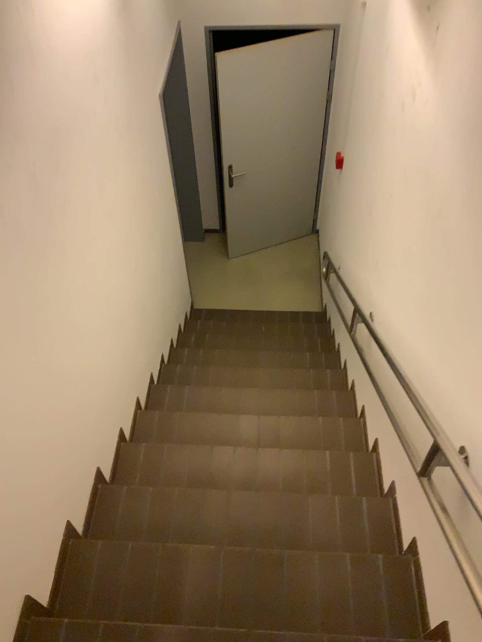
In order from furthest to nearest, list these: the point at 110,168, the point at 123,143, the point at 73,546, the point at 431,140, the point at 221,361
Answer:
1. the point at 221,361
2. the point at 123,143
3. the point at 110,168
4. the point at 73,546
5. the point at 431,140

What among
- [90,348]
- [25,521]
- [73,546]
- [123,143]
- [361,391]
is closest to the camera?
[25,521]

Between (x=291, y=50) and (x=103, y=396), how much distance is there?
301 cm

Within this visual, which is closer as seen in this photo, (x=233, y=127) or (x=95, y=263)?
(x=95, y=263)

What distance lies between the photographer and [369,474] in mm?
2381

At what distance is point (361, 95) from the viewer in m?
3.01

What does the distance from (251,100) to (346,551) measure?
10.9 feet

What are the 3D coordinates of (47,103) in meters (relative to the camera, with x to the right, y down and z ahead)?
(-0.59, -0.64, 1.62)

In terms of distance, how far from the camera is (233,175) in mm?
4555

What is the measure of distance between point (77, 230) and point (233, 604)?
1.35 m

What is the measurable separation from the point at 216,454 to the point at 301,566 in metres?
0.80

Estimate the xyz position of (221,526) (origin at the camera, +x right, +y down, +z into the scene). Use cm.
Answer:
(-7, 81, 203)

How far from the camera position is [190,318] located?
14.8 ft

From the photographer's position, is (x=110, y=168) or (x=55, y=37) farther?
(x=110, y=168)

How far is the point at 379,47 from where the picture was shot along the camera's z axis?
2.50 meters

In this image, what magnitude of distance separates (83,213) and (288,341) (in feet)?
7.68

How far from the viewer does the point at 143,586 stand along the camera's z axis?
173 centimetres

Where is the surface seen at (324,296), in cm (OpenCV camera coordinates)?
(73, -16, 464)

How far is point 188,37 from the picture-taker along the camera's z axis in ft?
12.8

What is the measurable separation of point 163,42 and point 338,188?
1628 millimetres

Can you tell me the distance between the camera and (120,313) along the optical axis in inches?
97.2

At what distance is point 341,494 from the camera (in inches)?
88.4
